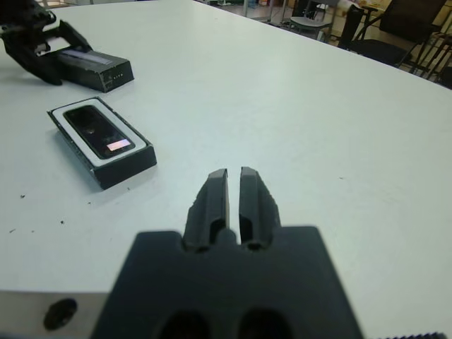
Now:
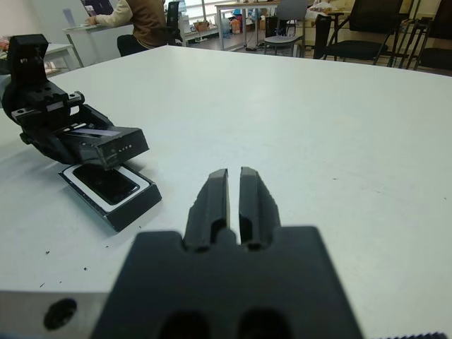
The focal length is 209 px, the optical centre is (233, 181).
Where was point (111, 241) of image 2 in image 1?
[94, 197]
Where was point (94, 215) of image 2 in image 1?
[80, 167]
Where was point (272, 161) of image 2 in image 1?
[280, 147]
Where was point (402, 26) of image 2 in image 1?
[431, 38]
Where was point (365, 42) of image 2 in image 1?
[391, 45]
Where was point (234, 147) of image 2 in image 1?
[243, 124]
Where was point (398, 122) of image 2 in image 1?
[415, 134]
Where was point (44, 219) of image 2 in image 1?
[24, 160]
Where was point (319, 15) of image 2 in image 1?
[353, 6]
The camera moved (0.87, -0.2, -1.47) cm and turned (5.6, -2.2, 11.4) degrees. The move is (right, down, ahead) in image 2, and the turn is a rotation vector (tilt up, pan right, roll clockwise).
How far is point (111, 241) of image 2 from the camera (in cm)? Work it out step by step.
In image 1: (94, 197)
Lens distortion: small
Without the rotation = (94, 197) rotated by (-5.6, 2.2, -11.4) degrees = (111, 243)
Shift in y = 243 - 241 = 2 px, too small to triangulate
Estimated depth ≈ 17.6 cm
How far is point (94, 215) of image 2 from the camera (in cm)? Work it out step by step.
In image 1: (80, 167)
Lens distortion: small
Without the rotation = (80, 167) rotated by (-5.6, 2.2, -11.4) degrees = (93, 216)
Shift in x = 93 - 94 = -1 px, too small to triangulate
Estimated depth ≈ 19.9 cm
